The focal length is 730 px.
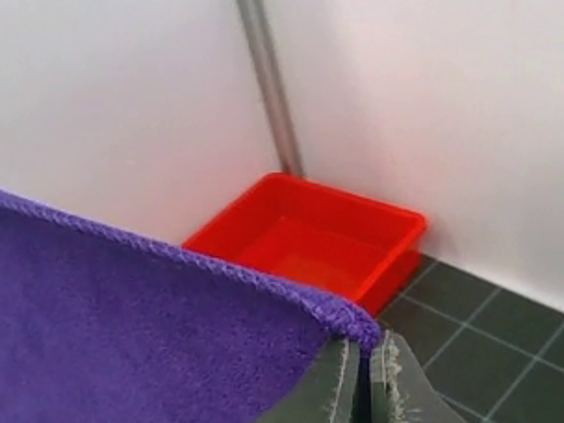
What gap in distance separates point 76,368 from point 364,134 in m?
0.81

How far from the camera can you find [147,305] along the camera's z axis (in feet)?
0.63

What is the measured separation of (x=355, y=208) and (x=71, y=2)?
1.458 feet

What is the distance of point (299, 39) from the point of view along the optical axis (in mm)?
986

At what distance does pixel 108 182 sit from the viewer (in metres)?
0.95

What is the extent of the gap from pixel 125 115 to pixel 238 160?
204 millimetres

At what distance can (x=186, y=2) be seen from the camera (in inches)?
37.21

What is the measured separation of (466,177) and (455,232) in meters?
0.10

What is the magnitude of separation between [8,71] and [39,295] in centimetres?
66.1

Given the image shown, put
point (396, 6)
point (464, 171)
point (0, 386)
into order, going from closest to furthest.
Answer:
point (0, 386), point (396, 6), point (464, 171)

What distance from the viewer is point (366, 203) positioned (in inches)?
40.13

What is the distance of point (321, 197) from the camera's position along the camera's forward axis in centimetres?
107.3

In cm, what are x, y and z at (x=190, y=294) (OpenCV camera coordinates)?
(-2.2, 2.0, 18.1)

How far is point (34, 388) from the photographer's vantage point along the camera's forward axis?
24.0 centimetres

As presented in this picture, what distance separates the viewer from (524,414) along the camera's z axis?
771mm

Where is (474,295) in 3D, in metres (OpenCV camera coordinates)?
(0.253, 0.111, 0.932)

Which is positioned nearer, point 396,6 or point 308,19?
point 396,6

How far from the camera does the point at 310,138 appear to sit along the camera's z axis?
109.0 cm

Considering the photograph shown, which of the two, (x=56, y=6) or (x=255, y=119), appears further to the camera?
(x=255, y=119)

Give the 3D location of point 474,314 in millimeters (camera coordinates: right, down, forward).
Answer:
(247, 132, 908)

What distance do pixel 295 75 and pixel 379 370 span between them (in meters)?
0.94

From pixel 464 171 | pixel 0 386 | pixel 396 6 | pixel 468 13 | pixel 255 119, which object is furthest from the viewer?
pixel 255 119

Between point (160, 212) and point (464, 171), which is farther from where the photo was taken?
point (160, 212)
